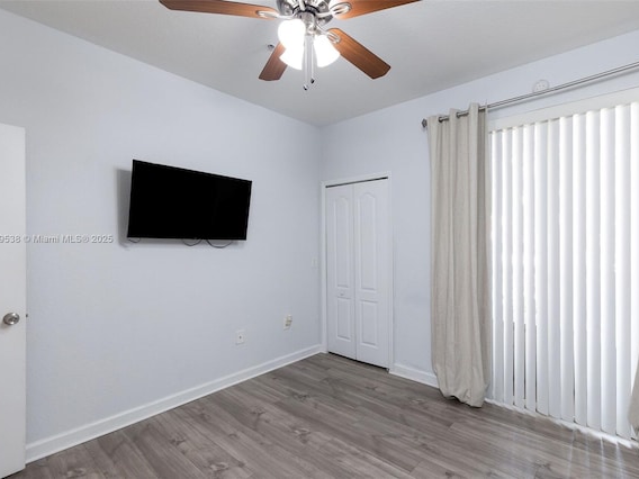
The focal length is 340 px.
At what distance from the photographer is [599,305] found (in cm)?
227

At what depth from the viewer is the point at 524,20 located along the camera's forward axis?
2.10 meters

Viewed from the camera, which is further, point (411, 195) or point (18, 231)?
point (411, 195)

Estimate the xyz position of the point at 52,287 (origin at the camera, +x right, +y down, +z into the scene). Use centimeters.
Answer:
(-174, 31, 223)

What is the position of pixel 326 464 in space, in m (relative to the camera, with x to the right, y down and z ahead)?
(0.05, 1.39, 2.06)

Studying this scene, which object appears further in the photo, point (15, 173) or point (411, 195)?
point (411, 195)

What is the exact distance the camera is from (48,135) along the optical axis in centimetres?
223

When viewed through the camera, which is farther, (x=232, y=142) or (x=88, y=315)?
(x=232, y=142)

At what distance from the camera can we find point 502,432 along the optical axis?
2.33m

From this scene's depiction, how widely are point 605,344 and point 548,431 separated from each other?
0.73m

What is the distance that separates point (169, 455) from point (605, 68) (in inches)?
154

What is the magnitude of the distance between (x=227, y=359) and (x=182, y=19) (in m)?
2.73

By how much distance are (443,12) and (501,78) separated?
3.33 ft

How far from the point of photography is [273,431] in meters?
2.43

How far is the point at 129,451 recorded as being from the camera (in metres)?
2.22

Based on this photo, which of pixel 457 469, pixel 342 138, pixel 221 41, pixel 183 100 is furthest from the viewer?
pixel 342 138

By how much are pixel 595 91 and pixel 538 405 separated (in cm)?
234

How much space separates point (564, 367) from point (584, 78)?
208 centimetres

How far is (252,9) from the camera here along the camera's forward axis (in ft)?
4.97

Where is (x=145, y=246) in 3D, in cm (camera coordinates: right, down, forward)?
(-136, 6, 267)

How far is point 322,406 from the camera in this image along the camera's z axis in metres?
2.78

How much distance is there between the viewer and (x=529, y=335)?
258cm

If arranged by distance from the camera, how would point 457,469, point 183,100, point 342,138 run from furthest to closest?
point 342,138 → point 183,100 → point 457,469
